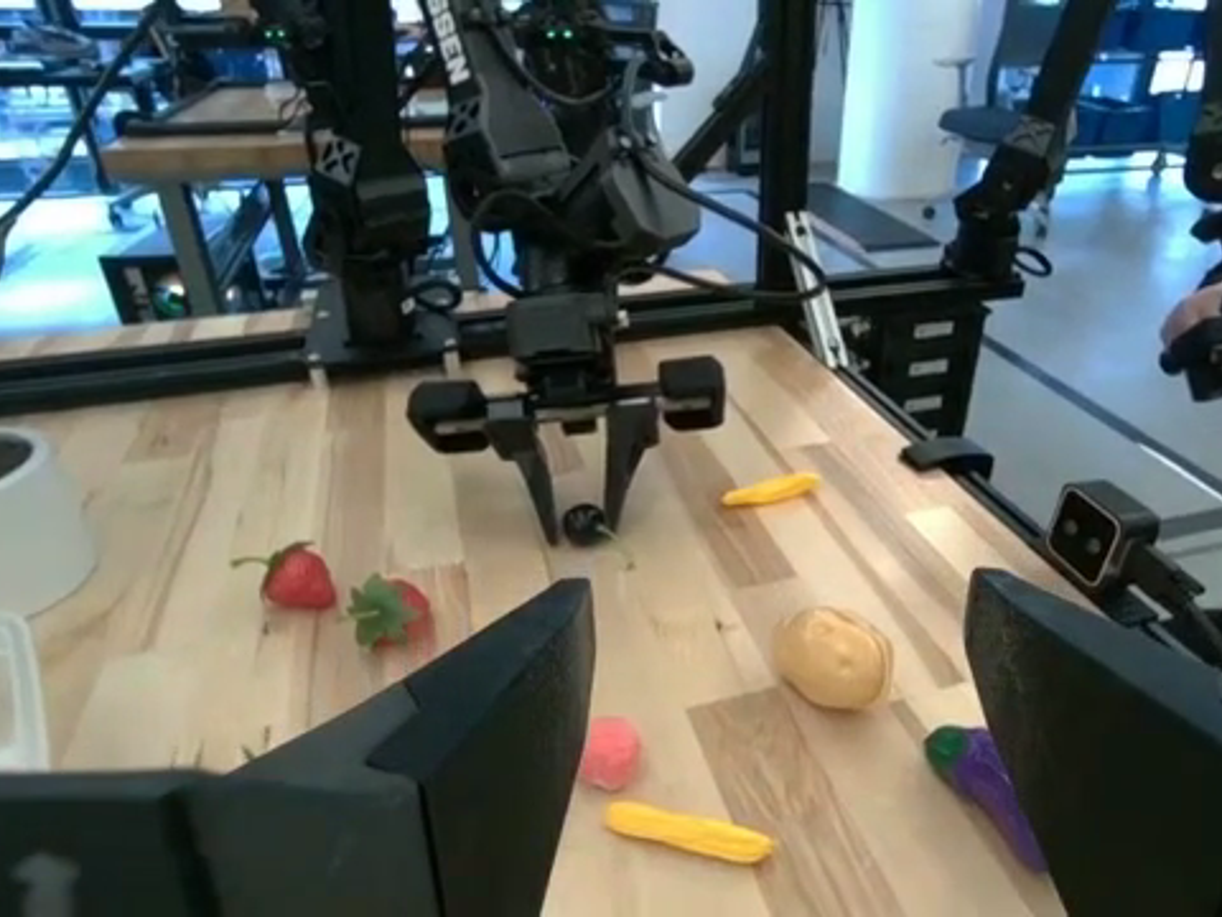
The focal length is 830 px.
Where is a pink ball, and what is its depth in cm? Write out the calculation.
Pixel: (609, 760)
Edge pixels: (602, 789), (621, 718)
Apparent size = sqrt((621 - 602)^2 + (789 - 718)^2) = 73 px
Actual size: about 2.9 cm
Depth = focal length * actual size / apparent size = 830 * 2.9 / 73 = 33.0 cm
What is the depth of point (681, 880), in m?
0.305
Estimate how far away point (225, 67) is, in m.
3.034
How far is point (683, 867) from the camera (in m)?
0.310
